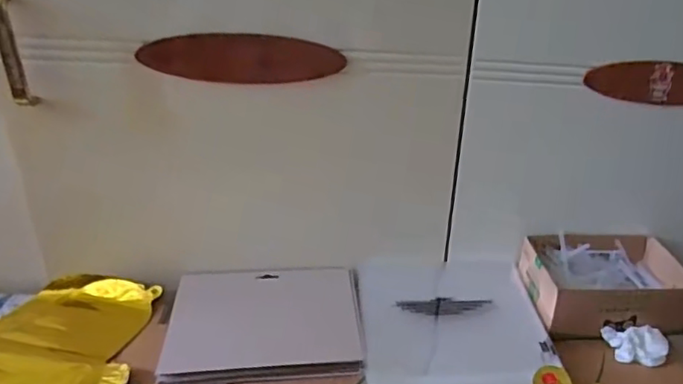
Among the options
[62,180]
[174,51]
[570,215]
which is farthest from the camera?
[570,215]

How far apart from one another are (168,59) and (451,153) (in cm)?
33.1

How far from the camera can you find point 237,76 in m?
0.63

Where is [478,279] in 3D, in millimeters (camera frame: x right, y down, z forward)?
(182, 116, 752)

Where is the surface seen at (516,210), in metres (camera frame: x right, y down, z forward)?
(0.229, 0.023, 0.737)

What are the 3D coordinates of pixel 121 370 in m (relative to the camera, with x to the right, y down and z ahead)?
(-0.207, 0.173, 0.601)

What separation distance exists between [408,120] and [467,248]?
7.23 inches

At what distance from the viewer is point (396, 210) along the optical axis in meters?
0.74

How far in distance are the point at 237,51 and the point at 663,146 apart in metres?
0.54

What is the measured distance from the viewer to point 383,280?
753 millimetres

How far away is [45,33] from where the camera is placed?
61.3 centimetres

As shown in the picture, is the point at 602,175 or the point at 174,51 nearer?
the point at 174,51

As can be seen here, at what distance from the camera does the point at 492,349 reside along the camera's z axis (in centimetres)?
61.8

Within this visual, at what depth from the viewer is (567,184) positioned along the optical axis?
74.4 cm

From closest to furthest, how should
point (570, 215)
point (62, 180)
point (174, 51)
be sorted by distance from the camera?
point (174, 51), point (62, 180), point (570, 215)

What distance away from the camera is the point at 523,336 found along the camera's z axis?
0.63 metres

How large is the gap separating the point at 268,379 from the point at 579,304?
0.35m

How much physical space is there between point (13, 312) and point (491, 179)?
1.861 feet

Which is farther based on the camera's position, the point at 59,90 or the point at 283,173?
the point at 283,173

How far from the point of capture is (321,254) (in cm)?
75.6

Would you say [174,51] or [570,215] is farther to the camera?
[570,215]

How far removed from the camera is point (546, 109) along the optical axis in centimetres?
70.8

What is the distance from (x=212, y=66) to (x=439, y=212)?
315 millimetres
